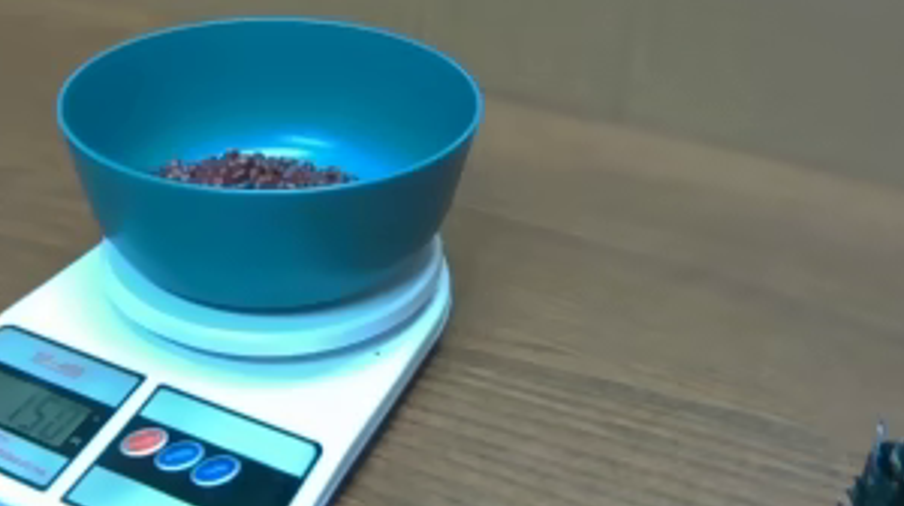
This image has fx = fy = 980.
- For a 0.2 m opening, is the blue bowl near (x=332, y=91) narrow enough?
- Yep.
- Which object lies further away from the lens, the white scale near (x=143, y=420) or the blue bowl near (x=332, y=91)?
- The blue bowl.
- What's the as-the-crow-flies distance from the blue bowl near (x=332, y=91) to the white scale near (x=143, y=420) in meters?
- 0.185 m.
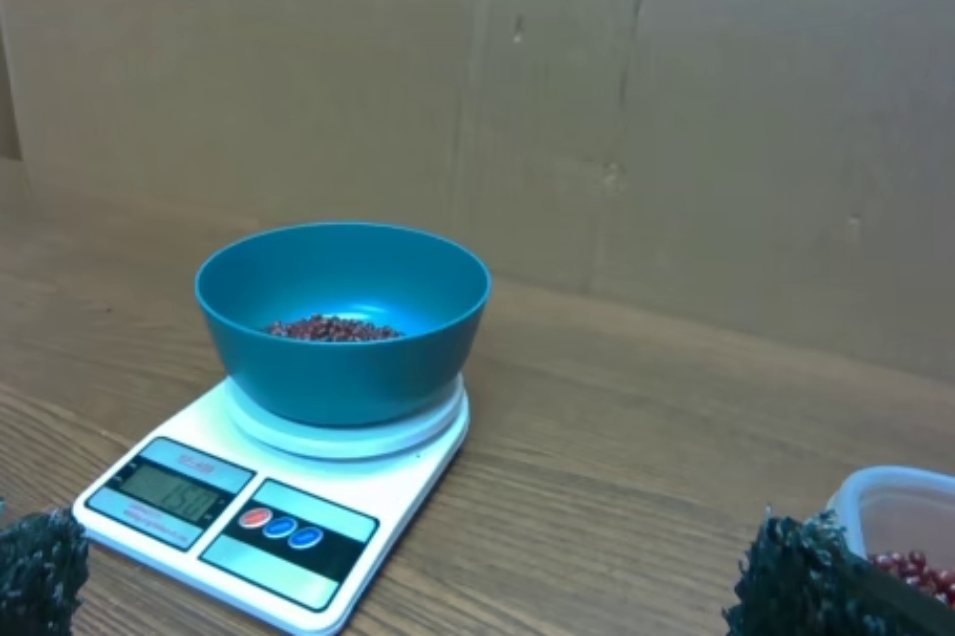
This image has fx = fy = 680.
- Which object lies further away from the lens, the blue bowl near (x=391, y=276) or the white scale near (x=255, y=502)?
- The blue bowl.
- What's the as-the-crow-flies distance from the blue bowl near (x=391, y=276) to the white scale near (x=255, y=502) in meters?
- 0.185 m.
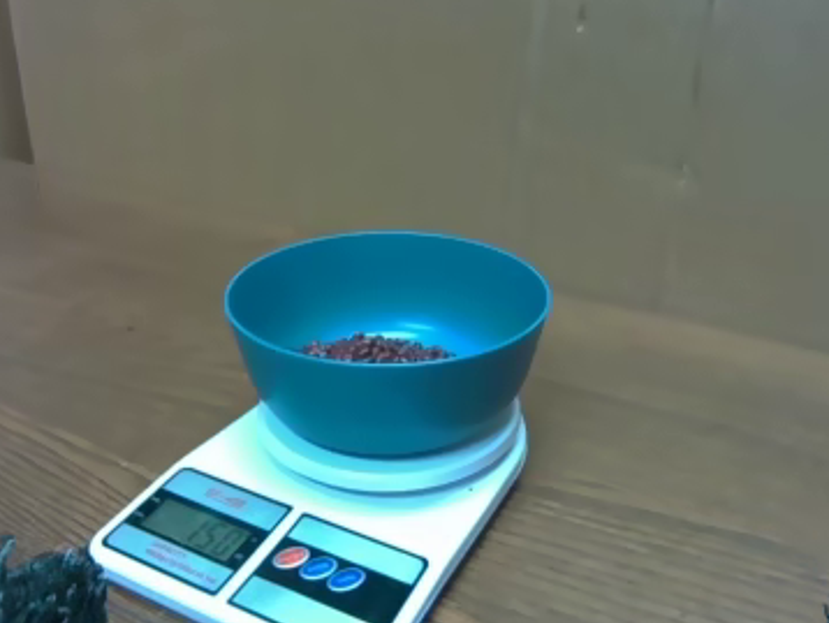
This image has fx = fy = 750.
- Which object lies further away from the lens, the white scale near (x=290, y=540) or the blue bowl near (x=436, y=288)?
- The blue bowl.
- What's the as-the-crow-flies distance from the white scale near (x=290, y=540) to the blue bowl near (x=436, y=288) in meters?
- 0.185 m.
